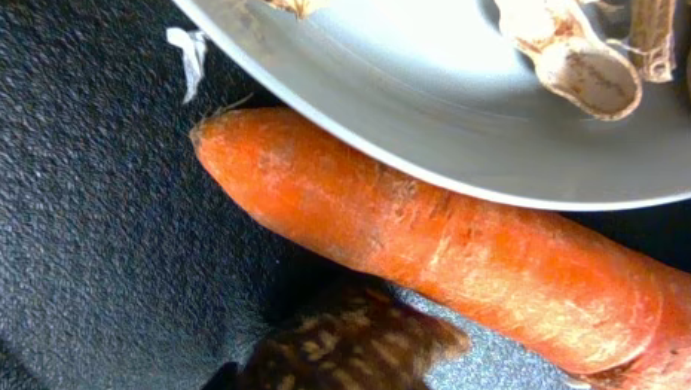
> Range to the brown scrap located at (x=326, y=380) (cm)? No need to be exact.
8 cm, roughly.
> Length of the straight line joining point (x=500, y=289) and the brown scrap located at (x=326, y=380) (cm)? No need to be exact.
About 3 cm.
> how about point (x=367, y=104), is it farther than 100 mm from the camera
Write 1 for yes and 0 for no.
0
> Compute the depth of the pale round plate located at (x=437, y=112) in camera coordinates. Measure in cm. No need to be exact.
8 cm from the camera.
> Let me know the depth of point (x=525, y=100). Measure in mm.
The camera is 89 mm from point (x=525, y=100).
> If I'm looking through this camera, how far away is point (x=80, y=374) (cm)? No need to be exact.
About 9 cm.
